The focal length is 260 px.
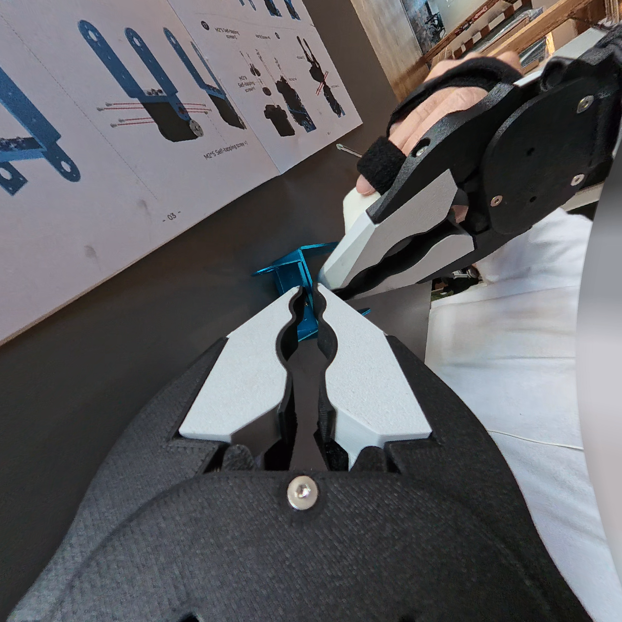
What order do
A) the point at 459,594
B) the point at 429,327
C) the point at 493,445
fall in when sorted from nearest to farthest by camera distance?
the point at 459,594 < the point at 493,445 < the point at 429,327

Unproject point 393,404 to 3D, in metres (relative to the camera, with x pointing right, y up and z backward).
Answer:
(0.022, -0.025, -0.071)

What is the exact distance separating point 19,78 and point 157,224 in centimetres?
6.1

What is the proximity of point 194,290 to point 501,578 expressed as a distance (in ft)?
0.439

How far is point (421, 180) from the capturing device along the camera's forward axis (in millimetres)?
123

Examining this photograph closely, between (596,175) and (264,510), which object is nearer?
(264,510)

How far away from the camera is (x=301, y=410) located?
0.160 meters

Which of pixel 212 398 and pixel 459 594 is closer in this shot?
pixel 459 594

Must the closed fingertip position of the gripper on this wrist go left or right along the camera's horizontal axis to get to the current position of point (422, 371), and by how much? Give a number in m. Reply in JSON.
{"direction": "right", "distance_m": 0.035}

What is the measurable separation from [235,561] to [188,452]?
2.6 cm

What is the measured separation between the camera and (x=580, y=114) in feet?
0.358

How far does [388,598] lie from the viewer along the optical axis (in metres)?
0.038

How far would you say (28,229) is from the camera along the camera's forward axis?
0.089 metres

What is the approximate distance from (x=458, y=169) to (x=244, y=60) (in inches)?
6.89

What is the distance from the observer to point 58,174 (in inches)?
3.79

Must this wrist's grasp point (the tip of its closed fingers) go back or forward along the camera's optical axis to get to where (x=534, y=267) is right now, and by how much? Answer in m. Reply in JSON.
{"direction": "forward", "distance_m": 0.126}

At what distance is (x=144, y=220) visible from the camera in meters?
0.114

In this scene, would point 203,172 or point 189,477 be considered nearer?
point 189,477

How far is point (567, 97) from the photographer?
103 mm

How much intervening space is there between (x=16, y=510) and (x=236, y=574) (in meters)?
0.084

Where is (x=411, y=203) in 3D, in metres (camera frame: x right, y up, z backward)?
(0.050, 0.054, -0.131)

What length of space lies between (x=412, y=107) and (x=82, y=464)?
0.235 m

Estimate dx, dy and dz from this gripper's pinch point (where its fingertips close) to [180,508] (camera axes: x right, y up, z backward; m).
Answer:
(-0.023, -0.051, 0.105)

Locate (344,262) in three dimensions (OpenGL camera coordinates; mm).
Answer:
(20, 29, -155)

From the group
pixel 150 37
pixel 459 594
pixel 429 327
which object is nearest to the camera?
pixel 459 594

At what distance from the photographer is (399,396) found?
7.3cm

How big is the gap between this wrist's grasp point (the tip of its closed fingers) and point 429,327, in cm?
23.5
